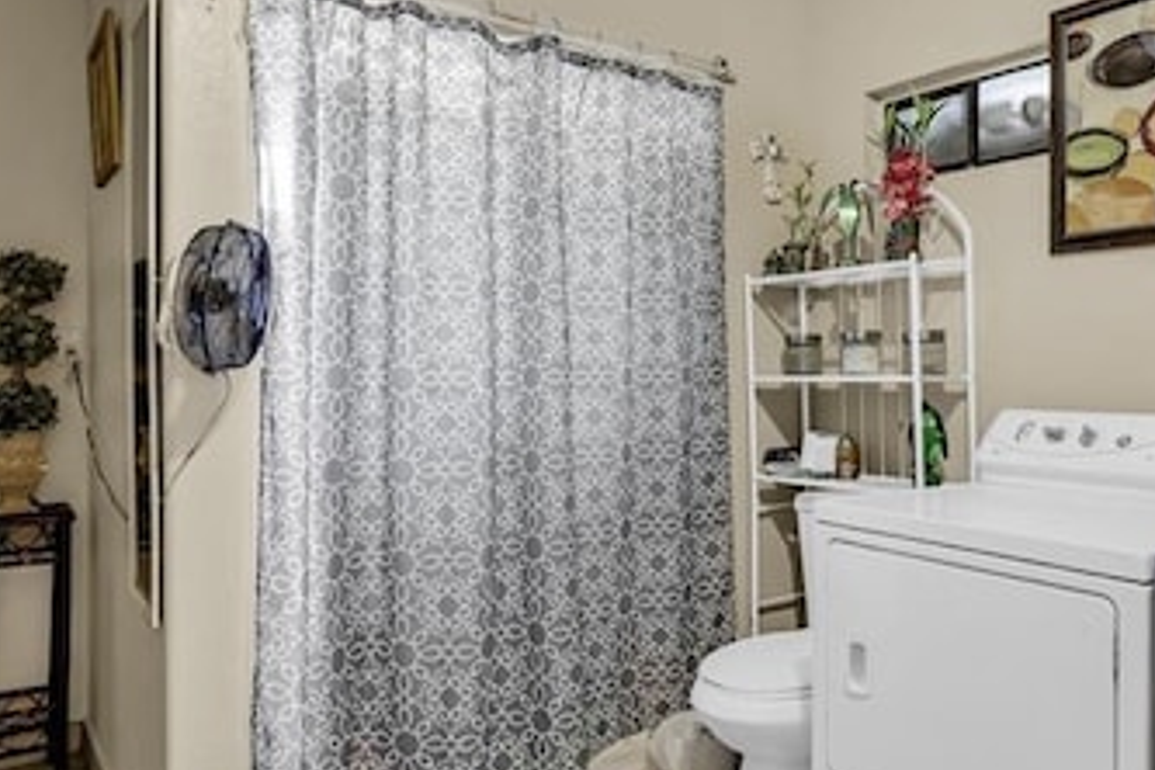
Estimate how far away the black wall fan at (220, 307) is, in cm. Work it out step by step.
Opposite edges: (227, 220), (217, 375)
Actual span ~ 30.6 cm
Span in pixels = sqrt((227 - 217)**2 + (375 - 220)**2) = 155 px
Focal length ~ 950 px
Distance from the camera = focal length * actual span / span in pixels = 950 * 30.6 / 155 = 187.5 cm
